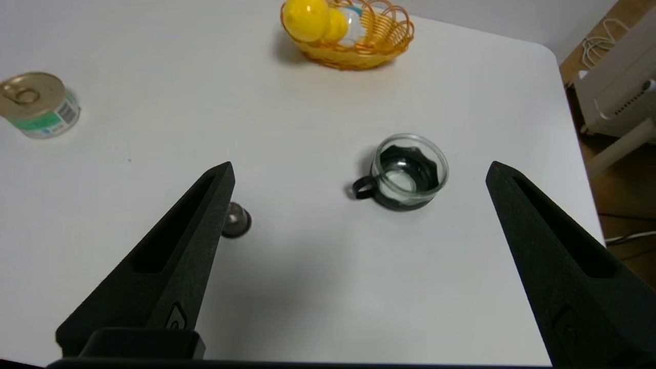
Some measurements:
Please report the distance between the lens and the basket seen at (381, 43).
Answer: 17.8 inches
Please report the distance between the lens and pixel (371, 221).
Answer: 14.3 inches
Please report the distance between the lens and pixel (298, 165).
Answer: 15.3 inches
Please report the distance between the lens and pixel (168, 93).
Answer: 16.5 inches
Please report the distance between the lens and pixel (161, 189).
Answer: 14.0 inches
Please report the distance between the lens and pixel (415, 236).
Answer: 14.2 inches
